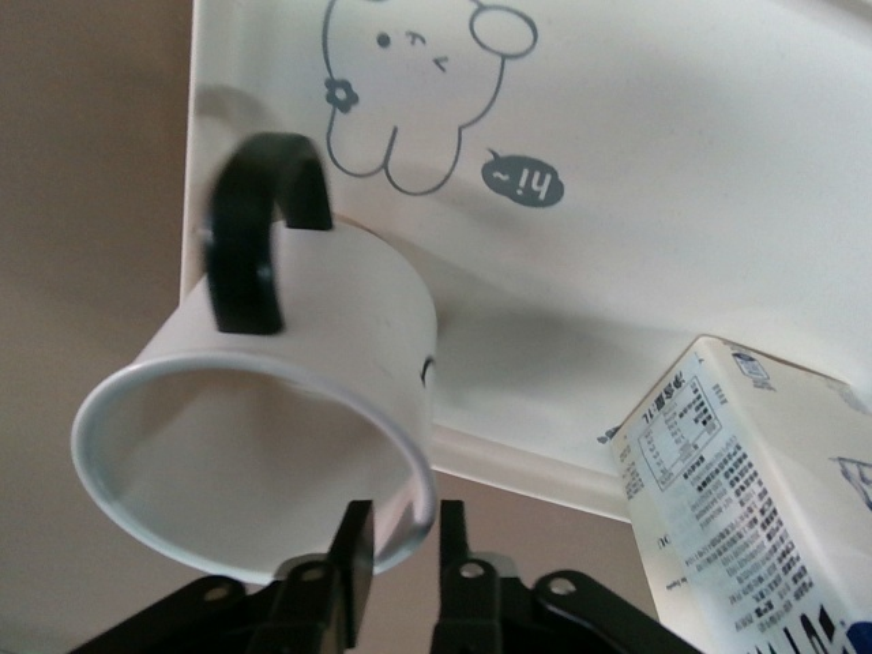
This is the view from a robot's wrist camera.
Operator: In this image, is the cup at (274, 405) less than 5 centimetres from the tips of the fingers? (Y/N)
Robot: N
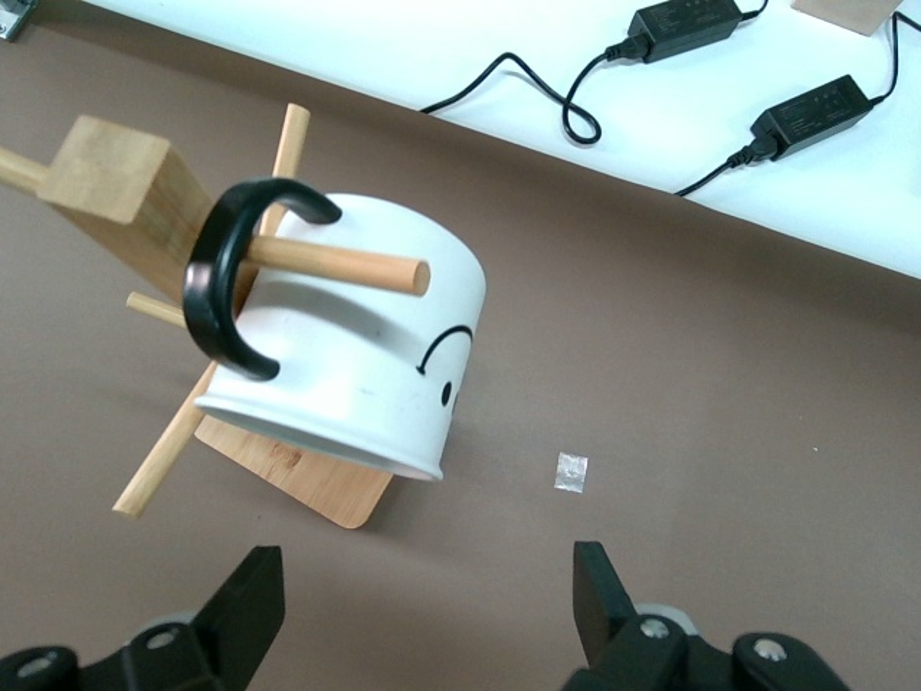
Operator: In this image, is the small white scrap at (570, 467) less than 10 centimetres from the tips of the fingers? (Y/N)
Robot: N
